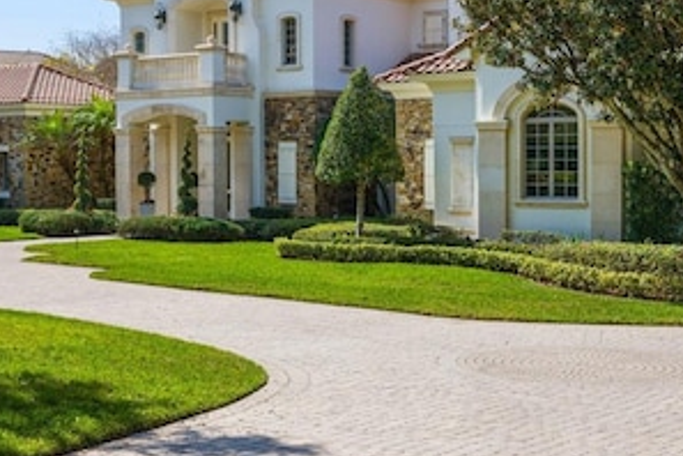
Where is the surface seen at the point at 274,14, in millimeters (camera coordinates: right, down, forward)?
(-1880, -5988, 31469)

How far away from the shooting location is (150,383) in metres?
10.6

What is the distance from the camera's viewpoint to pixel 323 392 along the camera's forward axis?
420 inches

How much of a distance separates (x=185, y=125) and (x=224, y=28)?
313cm

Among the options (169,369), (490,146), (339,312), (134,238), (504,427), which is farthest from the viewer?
(134,238)

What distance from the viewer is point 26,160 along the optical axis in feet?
123

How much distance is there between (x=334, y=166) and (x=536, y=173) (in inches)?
169

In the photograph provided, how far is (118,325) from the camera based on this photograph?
47.5 feet

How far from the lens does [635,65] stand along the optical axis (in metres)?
16.5

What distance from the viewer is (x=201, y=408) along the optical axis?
386 inches

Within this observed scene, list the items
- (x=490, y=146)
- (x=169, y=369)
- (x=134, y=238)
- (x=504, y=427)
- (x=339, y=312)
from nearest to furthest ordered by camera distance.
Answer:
(x=504, y=427) < (x=169, y=369) < (x=339, y=312) < (x=490, y=146) < (x=134, y=238)

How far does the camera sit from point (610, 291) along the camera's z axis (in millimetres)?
17799

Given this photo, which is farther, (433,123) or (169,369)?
(433,123)

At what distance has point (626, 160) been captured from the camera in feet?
74.7

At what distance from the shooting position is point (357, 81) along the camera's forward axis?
24.5 metres

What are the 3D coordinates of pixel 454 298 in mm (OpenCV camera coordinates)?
(1686, 1044, 17215)

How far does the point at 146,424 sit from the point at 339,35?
23415 mm

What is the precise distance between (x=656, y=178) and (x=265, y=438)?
1478 centimetres

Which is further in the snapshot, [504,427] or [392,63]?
[392,63]

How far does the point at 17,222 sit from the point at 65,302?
18.8 metres

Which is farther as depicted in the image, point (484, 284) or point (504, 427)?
point (484, 284)

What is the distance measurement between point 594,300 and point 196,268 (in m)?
7.79

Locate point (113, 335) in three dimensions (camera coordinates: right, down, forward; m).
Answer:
(-2.67, 1.25, 13.28)
